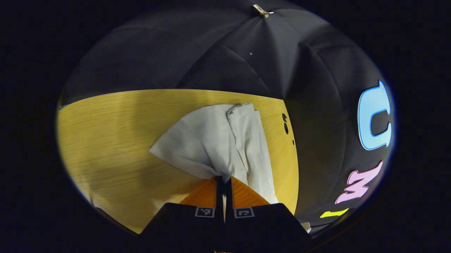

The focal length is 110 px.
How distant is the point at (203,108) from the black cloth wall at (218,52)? Roughly 395mm
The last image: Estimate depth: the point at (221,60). Roughly 396mm
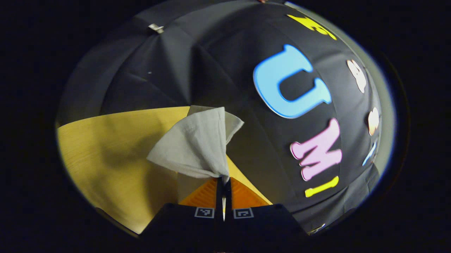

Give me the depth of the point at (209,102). Roughly 567mm
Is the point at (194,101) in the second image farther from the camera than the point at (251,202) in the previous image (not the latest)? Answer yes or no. Yes
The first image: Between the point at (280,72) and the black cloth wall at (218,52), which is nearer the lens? The black cloth wall at (218,52)
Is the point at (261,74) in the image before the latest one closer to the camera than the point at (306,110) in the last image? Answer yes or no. No
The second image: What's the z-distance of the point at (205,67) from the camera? Roughly 476mm
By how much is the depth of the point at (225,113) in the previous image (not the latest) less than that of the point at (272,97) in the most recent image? 250mm
